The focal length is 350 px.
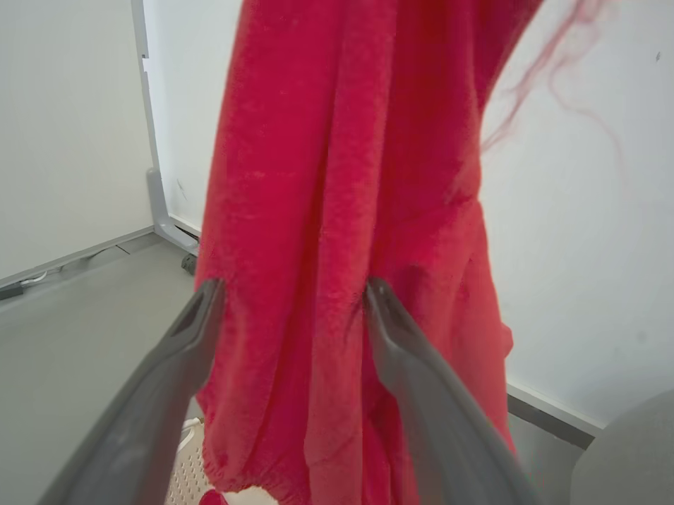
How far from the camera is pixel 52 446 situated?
48.5 cm

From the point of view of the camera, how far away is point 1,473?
43.4 centimetres

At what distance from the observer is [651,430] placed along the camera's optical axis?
0.372 meters

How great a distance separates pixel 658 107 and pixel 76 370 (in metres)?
0.992

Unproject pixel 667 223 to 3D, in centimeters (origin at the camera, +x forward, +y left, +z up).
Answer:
(45.6, -42.1, 3.6)

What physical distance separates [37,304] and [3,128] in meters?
0.396

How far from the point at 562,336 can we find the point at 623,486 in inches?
9.92

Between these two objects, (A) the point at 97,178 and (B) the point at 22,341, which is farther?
(A) the point at 97,178

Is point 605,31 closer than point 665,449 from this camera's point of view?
No

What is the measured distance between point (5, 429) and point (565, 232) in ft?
3.104

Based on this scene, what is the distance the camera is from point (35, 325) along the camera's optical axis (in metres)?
0.688

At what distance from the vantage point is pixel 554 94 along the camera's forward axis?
473 mm

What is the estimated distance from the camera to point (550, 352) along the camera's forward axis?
1.930 ft

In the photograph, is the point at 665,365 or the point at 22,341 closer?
the point at 665,365

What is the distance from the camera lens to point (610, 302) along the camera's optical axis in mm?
518

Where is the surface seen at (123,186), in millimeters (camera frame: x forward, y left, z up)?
(834, 539, 169)

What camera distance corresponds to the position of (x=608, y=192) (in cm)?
47.8

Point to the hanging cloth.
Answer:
(348,174)
